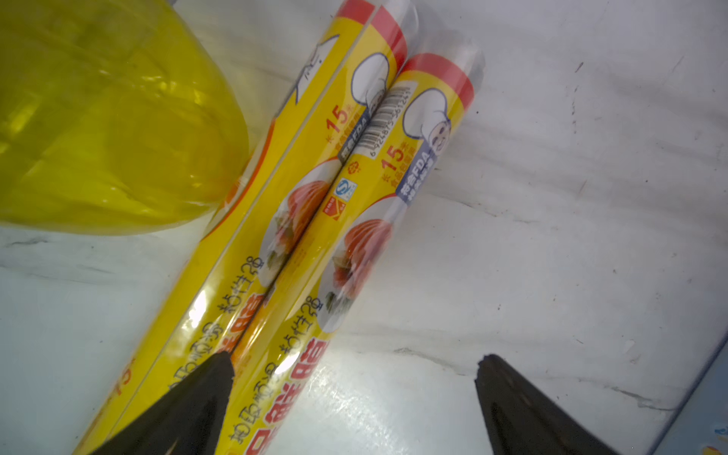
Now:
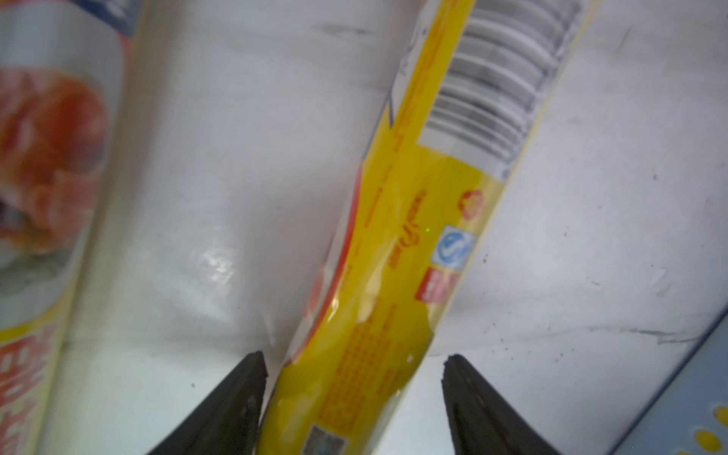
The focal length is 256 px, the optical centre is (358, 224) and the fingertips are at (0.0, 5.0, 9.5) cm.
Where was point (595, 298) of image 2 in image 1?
[580, 353]
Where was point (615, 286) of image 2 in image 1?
[595, 347]
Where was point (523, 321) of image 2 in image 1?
[527, 361]
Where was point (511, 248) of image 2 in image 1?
[516, 303]
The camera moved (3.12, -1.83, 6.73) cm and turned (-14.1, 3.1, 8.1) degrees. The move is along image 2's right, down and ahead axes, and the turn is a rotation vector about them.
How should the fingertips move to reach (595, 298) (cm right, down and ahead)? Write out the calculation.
Match in image 1: (580, 353)
Lens distortion: small, but non-square pixels can throw off triangulation
Estimated depth: about 12.3 cm
Right of the camera: about 11.4 cm
Down from the camera: about 3.3 cm
Offset = (right, down, depth) - fingertips = (11.4, 3.3, 12.3) - (0.0, 5.0, 9.5) = (11.4, -1.7, 2.8) cm
Is that point where the fingertips would close? no
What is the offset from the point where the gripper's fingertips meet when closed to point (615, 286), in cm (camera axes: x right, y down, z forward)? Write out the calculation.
Match in image 1: (595, 347)
Lens distortion: small
With the camera's turn undone = (595, 347) rotated by (14.1, -3.1, -8.1) degrees = (566, 244)
Parallax in x = 566 - 615 = -49 px
Pixels from centre = 566 - 358 = 208 px
Depth = (focal length * move right - pixels from centre * move ahead) / parallax = (256 * 3.12 - 208 * 6.73) / (-49) = (798.72 - 1399.84) / (-49) = -601.12 / (-49) = 12.3 cm
Right of the camera: about 12.4 cm
Down from the camera: about 2.8 cm
Offset = (right, down, depth) - fingertips = (12.4, 2.8, 12.3) - (0.0, 5.0, 9.5) = (12.4, -2.2, 2.8) cm
Is that point where the fingertips would close? no
